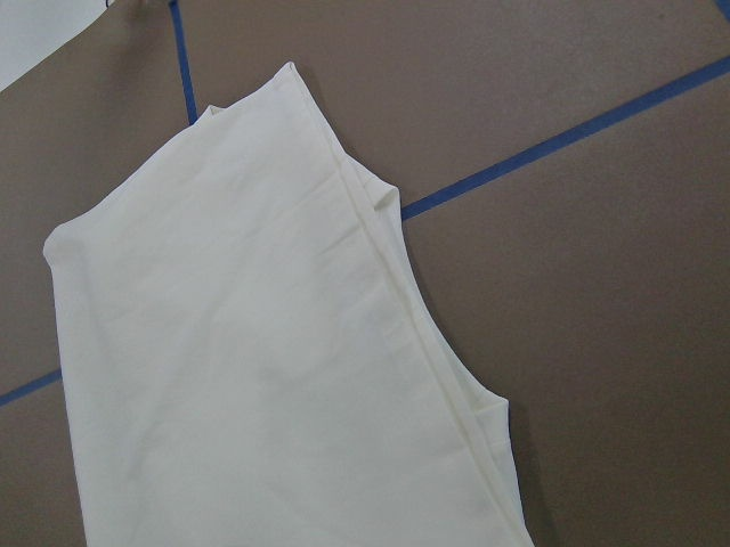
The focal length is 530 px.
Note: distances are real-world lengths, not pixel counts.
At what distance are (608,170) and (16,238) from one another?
57.7cm

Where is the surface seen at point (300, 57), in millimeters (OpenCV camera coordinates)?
(-58, -187, 461)

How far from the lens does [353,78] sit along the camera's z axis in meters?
0.429

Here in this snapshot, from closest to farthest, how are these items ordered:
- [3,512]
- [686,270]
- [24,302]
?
[686,270] → [3,512] → [24,302]

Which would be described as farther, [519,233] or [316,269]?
[316,269]

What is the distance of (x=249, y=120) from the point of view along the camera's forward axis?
46.5 cm

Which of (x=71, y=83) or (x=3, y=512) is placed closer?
(x=3, y=512)

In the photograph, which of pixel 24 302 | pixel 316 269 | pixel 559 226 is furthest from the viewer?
pixel 24 302

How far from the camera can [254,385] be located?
1.267ft

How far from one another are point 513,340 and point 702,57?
8.15 inches

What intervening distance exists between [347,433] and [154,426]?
16.9cm

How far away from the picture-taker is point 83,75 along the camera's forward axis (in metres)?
0.595

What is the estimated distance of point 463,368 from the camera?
12.98 inches

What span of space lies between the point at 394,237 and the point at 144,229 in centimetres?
24.8

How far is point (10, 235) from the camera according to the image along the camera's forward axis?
1.872 feet

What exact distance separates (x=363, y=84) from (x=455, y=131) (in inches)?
3.74

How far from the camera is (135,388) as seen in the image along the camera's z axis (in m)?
0.433

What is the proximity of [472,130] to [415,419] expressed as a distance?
0.201 m

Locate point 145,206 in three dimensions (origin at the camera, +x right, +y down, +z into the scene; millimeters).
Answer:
(-205, -60, 489)

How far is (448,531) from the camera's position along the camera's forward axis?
11.98 inches

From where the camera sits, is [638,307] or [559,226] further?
[559,226]

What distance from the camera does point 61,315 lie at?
1.626ft

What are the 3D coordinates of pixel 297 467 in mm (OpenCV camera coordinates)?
(-47, 132, 356)
